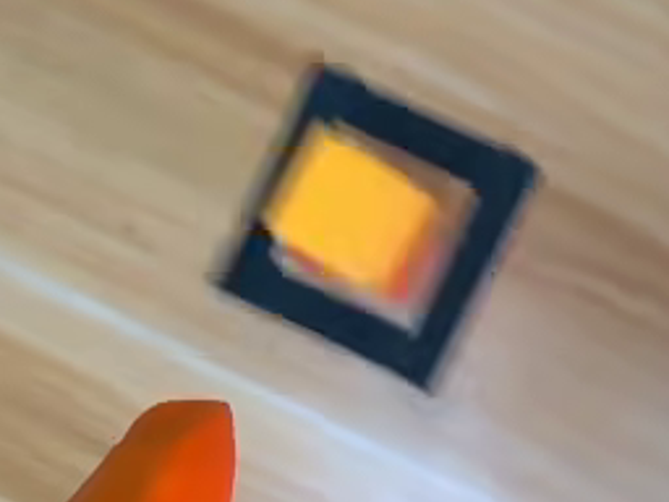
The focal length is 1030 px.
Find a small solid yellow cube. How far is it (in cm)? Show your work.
Location: (348, 213)
Endpoints: (321, 273), (383, 161)
Span in the image = √((383 − 321)² + (273 − 161)²) = 128 px
True span ≈ 4.2 cm
Depth = focal length × true span ÷ span in the image = 1030 × 4.2 ÷ 128 = 33.8 cm
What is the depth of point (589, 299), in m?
0.409
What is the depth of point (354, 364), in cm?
41.6
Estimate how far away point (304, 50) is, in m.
0.411
